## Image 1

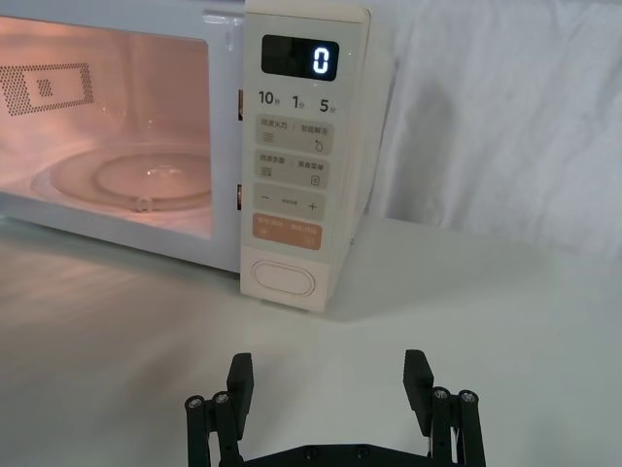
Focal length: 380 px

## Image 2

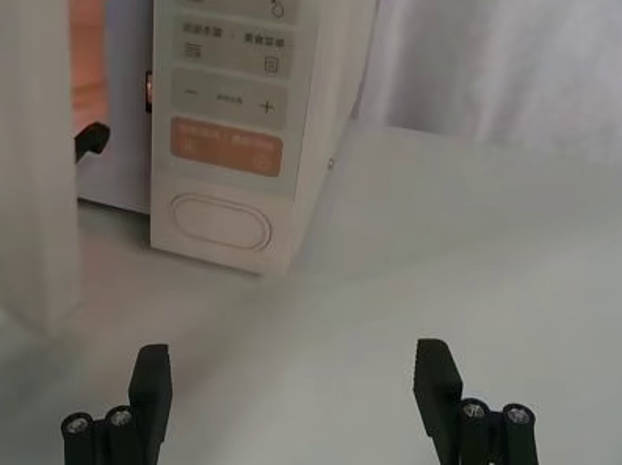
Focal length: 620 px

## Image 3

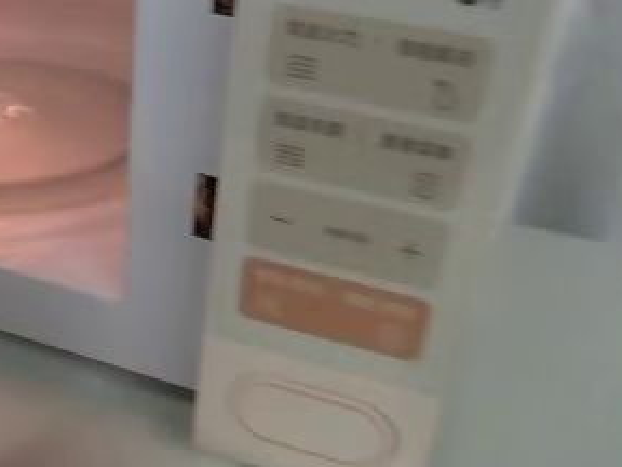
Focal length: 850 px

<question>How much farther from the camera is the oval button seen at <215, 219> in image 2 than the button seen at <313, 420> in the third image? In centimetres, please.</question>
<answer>5.0</answer>
